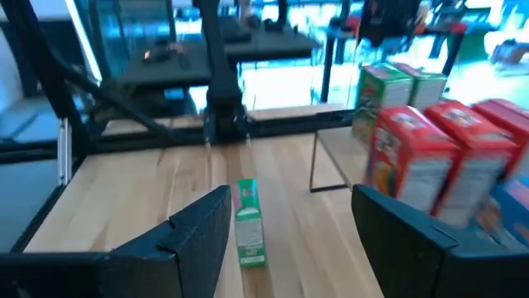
[INFO] gripper-frame offset to the lone green box at (247,223) (mm; count right and up and forward as positive): (-41, -162, +204)
